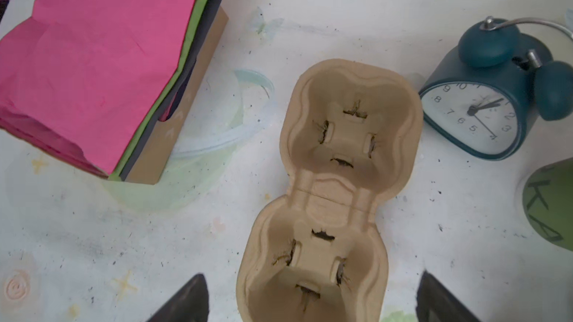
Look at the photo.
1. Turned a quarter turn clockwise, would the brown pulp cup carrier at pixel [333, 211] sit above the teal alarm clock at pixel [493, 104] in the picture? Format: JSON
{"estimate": "yes"}
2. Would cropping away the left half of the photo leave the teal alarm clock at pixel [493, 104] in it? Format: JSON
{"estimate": "yes"}
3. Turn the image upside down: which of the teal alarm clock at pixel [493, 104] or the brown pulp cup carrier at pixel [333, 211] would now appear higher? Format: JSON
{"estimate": "the brown pulp cup carrier"}
